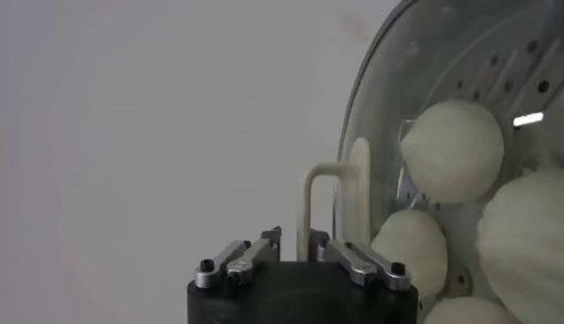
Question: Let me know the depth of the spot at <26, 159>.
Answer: ~0.464m

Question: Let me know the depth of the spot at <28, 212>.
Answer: ~0.456m

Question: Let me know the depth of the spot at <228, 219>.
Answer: ~0.478m

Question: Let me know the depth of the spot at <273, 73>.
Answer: ~0.501m

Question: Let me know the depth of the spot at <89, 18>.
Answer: ~0.499m

